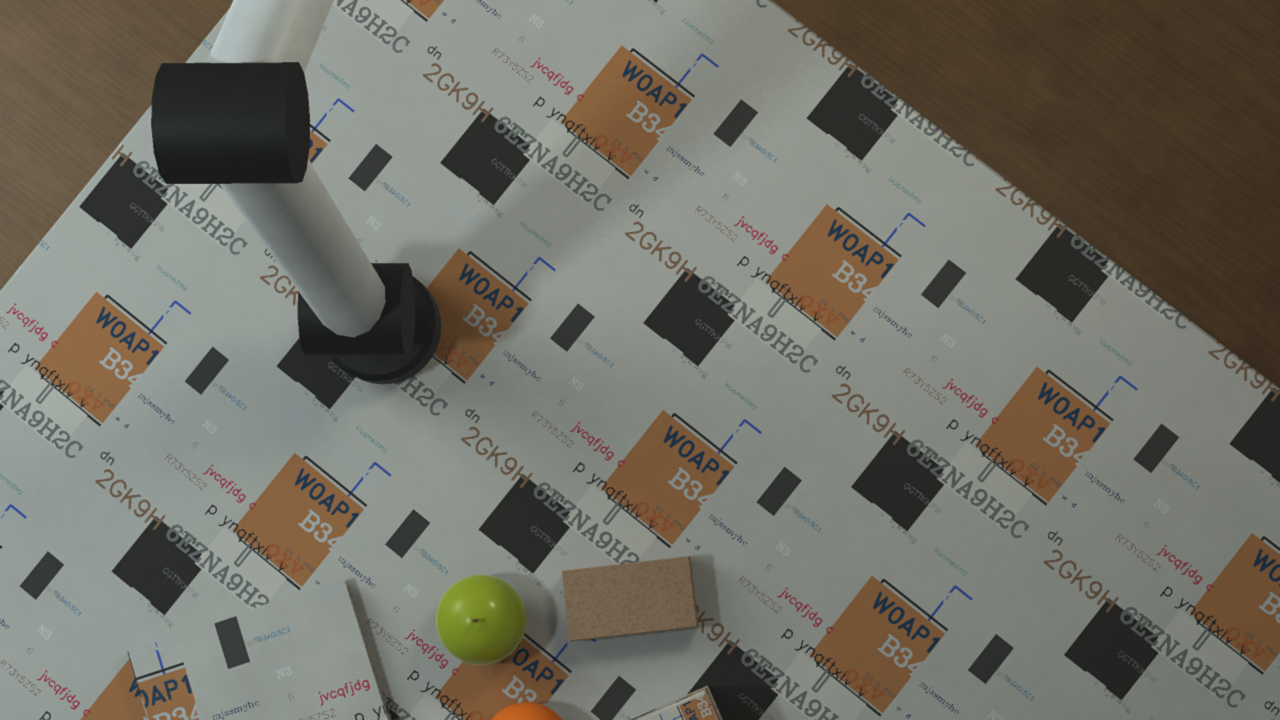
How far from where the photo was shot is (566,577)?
1548mm

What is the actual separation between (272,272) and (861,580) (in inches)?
18.10

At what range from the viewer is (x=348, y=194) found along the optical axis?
5.273 feet

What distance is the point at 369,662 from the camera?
1.56 metres

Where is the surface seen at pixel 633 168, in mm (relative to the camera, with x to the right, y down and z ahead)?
(-5, -133, 1597)

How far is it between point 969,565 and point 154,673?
55.9 cm

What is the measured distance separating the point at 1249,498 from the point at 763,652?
1.127 ft

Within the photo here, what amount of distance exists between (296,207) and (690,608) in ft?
1.50

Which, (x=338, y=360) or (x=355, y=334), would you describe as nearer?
(x=355, y=334)

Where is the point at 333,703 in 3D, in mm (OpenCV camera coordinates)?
(-208, 233, 1561)

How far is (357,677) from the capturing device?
5.124 ft

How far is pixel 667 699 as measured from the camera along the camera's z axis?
1.56 m

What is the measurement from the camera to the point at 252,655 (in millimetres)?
1567

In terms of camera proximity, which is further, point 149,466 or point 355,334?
point 149,466

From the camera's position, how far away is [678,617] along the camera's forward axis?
1.54 meters

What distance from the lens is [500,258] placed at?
1.60 m

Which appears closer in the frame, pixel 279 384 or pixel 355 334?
pixel 355 334
